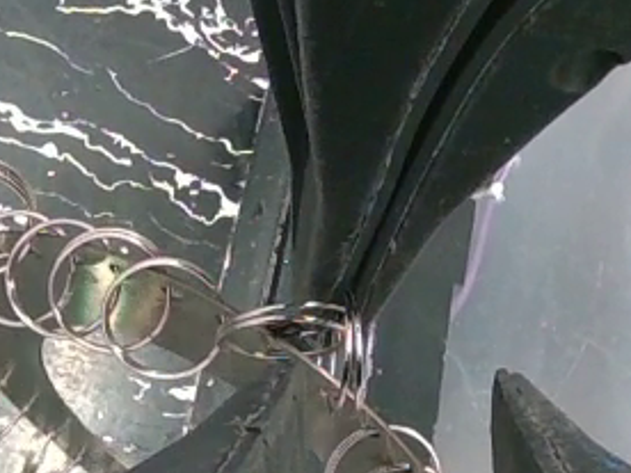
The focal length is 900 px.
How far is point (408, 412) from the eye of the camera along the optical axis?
519 mm

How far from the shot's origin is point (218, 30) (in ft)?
1.742

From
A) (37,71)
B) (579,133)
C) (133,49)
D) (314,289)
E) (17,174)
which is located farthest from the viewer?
(579,133)

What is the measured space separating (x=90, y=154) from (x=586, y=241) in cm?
37.0

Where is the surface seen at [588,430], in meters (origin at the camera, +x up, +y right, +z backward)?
(-0.133, 0.188, -0.596)

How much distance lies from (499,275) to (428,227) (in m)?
0.471

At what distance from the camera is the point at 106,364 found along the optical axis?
0.435 meters

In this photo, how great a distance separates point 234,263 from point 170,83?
105mm

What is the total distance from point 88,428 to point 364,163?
1.095 ft

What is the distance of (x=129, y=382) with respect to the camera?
43.9cm

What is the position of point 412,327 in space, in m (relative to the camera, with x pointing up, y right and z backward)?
(-0.055, 0.059, -0.540)

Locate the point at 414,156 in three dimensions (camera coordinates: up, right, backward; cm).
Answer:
(1.1, 1.4, -12.3)

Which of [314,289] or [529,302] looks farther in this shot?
[529,302]

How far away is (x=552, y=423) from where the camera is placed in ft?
0.363

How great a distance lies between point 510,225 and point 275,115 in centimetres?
19.0

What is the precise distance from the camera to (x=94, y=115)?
1.551 feet

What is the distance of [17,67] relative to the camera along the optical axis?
45.9 cm

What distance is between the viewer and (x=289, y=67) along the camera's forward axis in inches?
6.12

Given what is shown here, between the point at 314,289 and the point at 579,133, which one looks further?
the point at 579,133

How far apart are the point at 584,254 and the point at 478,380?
0.506 feet

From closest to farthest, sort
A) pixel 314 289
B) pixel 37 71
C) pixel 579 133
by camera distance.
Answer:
1. pixel 314 289
2. pixel 37 71
3. pixel 579 133

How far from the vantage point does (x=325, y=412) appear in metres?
0.170
